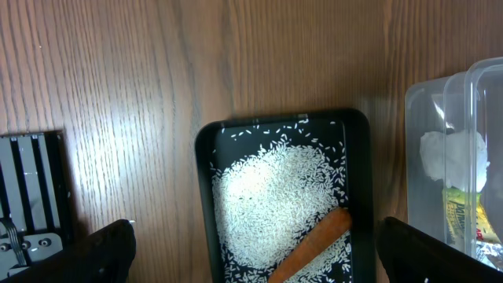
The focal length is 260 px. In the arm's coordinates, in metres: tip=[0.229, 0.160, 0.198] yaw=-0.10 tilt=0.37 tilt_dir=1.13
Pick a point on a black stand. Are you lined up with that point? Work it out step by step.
Black stand: pixel (32, 197)
Going straight down, the gripper lands at: (229, 152)
Error right in the picture ≈ -0.206 m
Error up in the picture ≈ -0.044 m
Picture right, in the arm's axes = (cos(yaw), sin(yaw)) = (cos(-0.10), sin(-0.10)) = (0.995, -0.100)
Picture up, in the arm's axes = (-sin(yaw), cos(yaw)) = (0.100, 0.995)
Move = error right * picture right + error up * picture up = -0.206 * (0.995, -0.100) + (-0.044) * (0.100, 0.995) = (-0.209, -0.023) m
Goal = tip + move = (0.229, 0.160) + (-0.209, -0.023) = (0.020, 0.137) m
Length of the move = sqrt((-0.209)^2 + (-0.023)^2) = 0.210 m
Lined up (within 0.02 m)? 0.210 >= 0.02, so no
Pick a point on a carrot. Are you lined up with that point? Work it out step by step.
Carrot: pixel (310, 244)
Going straight down, the gripper lands at: (229, 152)
Error right in the picture ≈ 0.096 m
Error up in the picture ≈ -0.108 m
Picture right, in the arm's axes = (cos(yaw), sin(yaw)) = (cos(-0.10), sin(-0.10)) = (0.995, -0.100)
Picture up, in the arm's axes = (-sin(yaw), cos(yaw)) = (0.100, 0.995)
Move = error right * picture right + error up * picture up = 0.096 * (0.995, -0.100) + (-0.108) * (0.100, 0.995) = (0.085, -0.117) m
Goal = tip + move = (0.229, 0.160) + (0.085, -0.117) = (0.314, 0.043) m
Length of the move = sqrt(0.085^2 + (-0.117)^2) = 0.145 m
Lined up (within 0.02 m)? 0.145 >= 0.02, so no
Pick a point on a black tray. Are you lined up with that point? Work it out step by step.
Black tray: pixel (203, 197)
Going straight down, the gripper lands at: (229, 152)
Error right in the picture ≈ -0.031 m
Error up in the picture ≈ -0.051 m
Picture right, in the arm's axes = (cos(yaw), sin(yaw)) = (cos(-0.10), sin(-0.10)) = (0.995, -0.100)
Picture up, in the arm's axes = (-sin(yaw), cos(yaw)) = (0.100, 0.995)
Move = error right * picture right + error up * picture up = -0.031 * (0.995, -0.100) + (-0.051) * (0.100, 0.995) = (-0.036, -0.048) m
Goal = tip + move = (0.229, 0.160) + (-0.036, -0.048) = (0.193, 0.112) m
Length of the move = sqrt((-0.036)^2 + (-0.048)^2) = 0.060 m
Lined up (within 0.02 m)? 0.060 >= 0.02, so no
